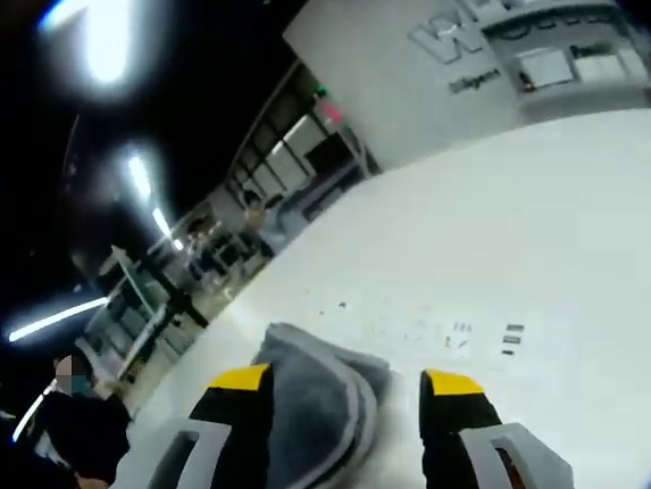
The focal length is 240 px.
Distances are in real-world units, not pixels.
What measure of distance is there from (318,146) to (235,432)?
12.202 ft

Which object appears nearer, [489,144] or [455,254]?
[455,254]

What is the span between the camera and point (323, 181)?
242.3cm

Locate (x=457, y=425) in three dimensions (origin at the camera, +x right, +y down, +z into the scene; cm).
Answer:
(4.5, 6.3, 5.6)

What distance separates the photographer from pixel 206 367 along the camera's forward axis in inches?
15.60

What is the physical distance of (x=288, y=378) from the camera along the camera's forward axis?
0.182 metres

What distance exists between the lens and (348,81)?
211.4 cm

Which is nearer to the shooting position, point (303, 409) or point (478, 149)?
point (303, 409)

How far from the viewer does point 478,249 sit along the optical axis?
0.215 meters

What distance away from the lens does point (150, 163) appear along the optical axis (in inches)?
126.08

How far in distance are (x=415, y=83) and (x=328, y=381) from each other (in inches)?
98.57

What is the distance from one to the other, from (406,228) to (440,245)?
0.103 m

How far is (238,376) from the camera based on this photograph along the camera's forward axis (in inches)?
3.53

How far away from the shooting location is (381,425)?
0.423ft

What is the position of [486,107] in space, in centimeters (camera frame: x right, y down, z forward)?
(142.2, -129.1, 156.0)

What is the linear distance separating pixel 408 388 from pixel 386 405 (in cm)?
2.0

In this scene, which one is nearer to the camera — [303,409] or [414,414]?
[414,414]
